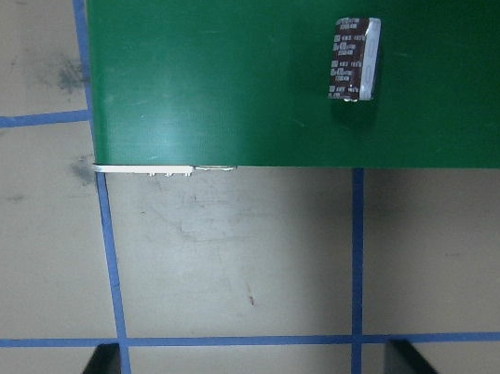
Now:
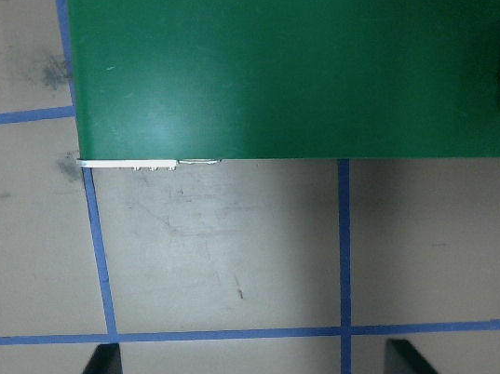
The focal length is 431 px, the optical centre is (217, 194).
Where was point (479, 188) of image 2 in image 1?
[494, 198]
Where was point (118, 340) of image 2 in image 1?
[127, 344]
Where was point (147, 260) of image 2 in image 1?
[158, 265]
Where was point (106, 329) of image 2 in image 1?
[116, 334]
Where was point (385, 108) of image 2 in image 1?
[404, 117]
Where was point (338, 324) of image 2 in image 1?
[349, 332]
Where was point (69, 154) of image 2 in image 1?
[83, 158]
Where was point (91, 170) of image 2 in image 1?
[105, 175]
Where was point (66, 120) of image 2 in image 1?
[81, 124]
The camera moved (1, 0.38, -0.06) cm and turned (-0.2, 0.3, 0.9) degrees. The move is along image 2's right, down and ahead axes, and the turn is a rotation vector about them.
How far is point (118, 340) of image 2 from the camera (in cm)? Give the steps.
Same point in image 1: (127, 344)
Lens distortion: small
Corrected for the turn = (127, 344) rotated by (0.2, -0.3, -0.9) degrees = (127, 344)
Shift in x = 127 - 118 = 9 px, too small to triangulate
Depth by eye ~ 45.5 cm
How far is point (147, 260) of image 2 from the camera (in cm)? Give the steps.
Same point in image 1: (158, 265)
Lens distortion: small
Corrected for the turn = (158, 265) rotated by (0.2, -0.3, -0.9) degrees = (157, 264)
Shift in x = 157 - 147 = 10 px
Pixels from centre = 157 - 217 = -60 px
Depth = (focal length * move right - pixels from centre * move ahead) / shift = (431 * 1 - (-60) * (-0.06)) / 10 = (431 - 3.6) / 10 = 427.4 / 10 = 42.7 cm
